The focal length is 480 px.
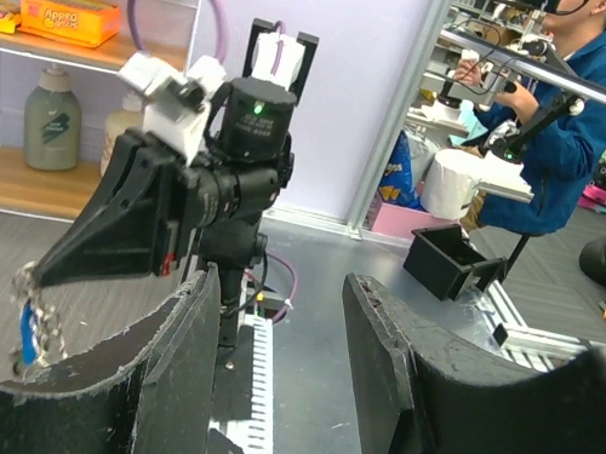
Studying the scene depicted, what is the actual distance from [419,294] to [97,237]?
619mm

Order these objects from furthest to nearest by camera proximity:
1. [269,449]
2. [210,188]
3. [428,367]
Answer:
1. [269,449]
2. [210,188]
3. [428,367]

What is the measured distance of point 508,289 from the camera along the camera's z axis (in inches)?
102.85

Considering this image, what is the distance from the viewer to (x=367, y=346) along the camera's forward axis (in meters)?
0.112

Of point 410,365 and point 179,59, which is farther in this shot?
point 179,59

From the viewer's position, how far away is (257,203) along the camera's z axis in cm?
42.6

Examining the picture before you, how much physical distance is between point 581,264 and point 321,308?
3.065m

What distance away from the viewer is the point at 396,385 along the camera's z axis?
87 millimetres

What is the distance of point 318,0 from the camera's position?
2.516ft

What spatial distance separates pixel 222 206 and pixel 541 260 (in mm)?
3152

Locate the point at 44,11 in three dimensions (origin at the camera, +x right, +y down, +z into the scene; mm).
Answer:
(-352, -293, 633)

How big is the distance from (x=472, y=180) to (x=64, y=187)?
0.738 m

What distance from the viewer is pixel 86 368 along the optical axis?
0.237ft

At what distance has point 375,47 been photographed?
2.660 ft

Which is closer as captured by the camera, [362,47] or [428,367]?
[428,367]

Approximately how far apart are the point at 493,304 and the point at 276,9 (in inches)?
25.07

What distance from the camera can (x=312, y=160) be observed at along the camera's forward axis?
90.9 cm

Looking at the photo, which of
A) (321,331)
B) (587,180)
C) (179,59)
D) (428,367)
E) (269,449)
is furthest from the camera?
(587,180)

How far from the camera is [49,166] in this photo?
79.5 centimetres

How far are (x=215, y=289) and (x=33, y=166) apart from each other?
80.2 cm

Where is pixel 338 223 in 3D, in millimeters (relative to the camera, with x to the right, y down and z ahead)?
(72, -7, 964)

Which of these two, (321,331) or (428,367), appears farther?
(321,331)

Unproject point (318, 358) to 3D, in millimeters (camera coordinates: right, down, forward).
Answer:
(20, 175, 631)
